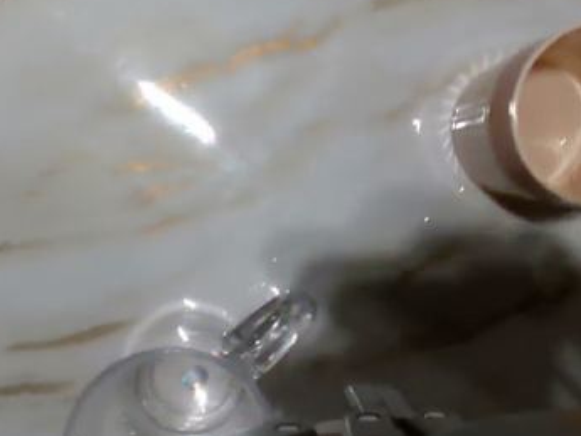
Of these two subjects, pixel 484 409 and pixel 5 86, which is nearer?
pixel 5 86

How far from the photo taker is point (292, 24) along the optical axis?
43.6 centimetres

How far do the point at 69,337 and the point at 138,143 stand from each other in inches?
4.73

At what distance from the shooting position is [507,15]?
44.5 centimetres

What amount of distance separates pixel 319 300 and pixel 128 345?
0.115m

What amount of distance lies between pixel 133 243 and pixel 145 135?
2.47 inches

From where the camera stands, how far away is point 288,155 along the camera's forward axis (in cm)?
44.1

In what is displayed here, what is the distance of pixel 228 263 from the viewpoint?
442mm

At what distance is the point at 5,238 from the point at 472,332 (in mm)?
278

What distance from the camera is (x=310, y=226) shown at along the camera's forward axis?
0.445 metres

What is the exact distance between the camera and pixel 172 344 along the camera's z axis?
17.42 inches

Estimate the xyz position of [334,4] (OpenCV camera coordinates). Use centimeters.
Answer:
(2.5, -12.2, 43.7)

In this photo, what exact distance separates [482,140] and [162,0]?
7.59 inches

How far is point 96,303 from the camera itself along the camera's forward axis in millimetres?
438

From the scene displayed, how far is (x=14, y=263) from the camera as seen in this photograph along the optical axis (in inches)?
17.05

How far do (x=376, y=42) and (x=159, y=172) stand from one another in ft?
0.476

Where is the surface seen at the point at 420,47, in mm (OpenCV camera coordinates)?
(74, -97, 442)

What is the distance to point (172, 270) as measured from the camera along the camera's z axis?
1.444 ft

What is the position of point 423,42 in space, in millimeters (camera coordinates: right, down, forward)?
(76, -100, 442)
